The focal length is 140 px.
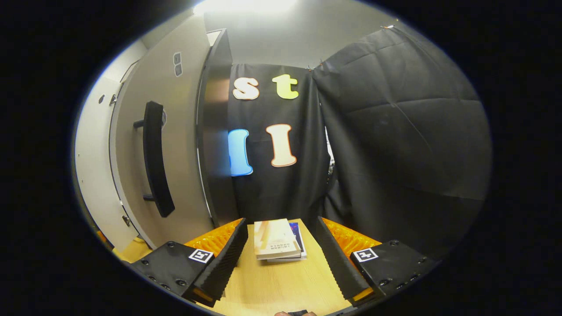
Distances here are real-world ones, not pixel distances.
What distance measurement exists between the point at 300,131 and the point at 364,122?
0.46 metres

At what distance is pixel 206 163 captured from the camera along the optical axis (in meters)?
0.31

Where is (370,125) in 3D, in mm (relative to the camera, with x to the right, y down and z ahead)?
(412, -190, 536)

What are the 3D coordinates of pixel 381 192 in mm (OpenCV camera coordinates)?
(455, 159, 503)

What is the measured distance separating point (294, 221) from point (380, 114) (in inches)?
32.82

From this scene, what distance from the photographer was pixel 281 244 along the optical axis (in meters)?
0.45

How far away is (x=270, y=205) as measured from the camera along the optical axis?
0.88 metres

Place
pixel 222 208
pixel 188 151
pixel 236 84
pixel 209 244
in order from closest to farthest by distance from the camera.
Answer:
pixel 209 244 → pixel 188 151 → pixel 222 208 → pixel 236 84

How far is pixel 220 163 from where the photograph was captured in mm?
454

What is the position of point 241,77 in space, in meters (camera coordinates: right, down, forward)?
(-0.297, -0.702, 0.825)

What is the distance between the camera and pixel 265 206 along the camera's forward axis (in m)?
0.87

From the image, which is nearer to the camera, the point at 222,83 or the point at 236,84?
the point at 222,83

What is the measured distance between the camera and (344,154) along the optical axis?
0.75m

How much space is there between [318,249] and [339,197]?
434 mm

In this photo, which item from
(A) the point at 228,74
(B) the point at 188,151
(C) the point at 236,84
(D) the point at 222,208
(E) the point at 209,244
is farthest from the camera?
(C) the point at 236,84

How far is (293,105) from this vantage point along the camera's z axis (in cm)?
92.7

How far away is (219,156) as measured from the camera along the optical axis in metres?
0.44

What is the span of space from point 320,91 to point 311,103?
0.436 feet

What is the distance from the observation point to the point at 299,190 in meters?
0.95

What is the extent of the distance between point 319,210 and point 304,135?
642mm

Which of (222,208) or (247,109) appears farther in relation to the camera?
(247,109)

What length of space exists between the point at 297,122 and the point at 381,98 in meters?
0.59

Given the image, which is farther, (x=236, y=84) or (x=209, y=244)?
(x=236, y=84)
